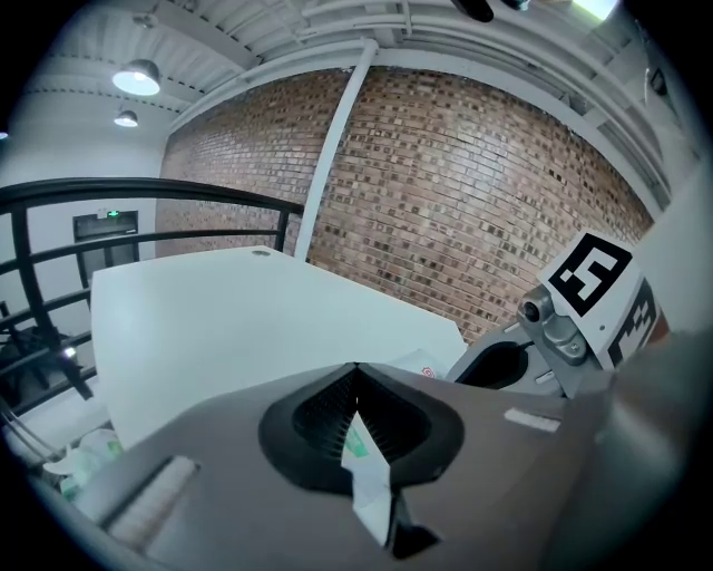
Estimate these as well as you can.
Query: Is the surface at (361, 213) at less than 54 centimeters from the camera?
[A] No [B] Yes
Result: A
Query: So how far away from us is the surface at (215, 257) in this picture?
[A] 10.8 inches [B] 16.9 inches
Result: B
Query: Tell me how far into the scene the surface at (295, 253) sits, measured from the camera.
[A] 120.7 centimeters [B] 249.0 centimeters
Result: A
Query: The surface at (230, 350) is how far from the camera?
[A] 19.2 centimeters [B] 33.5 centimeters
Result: A
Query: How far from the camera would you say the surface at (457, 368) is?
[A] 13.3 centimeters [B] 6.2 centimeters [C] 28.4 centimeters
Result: A
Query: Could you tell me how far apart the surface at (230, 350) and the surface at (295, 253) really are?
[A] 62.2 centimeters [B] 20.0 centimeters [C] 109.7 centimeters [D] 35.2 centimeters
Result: C
